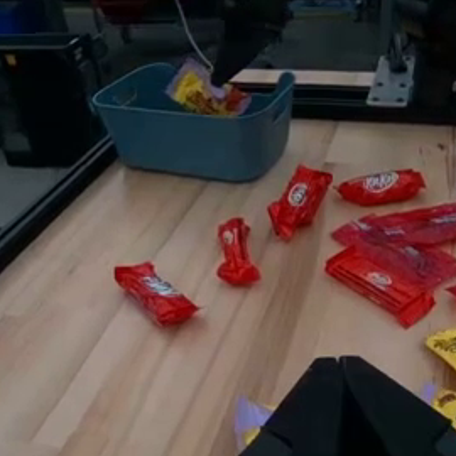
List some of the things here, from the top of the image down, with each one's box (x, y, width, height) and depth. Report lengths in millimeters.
1. blue plastic basket: [93, 64, 201, 118]; 568 mm
2. red candy wrapper: [267, 166, 66, 76]; 516 mm
3. red candy wrapper: [338, 169, 88, 37]; 527 mm
4. red candy wrapper: [216, 218, 44, 67]; 448 mm
5. red candy wrapper: [326, 247, 108, 81]; 414 mm
6. red candy wrapper: [115, 262, 84, 64]; 417 mm

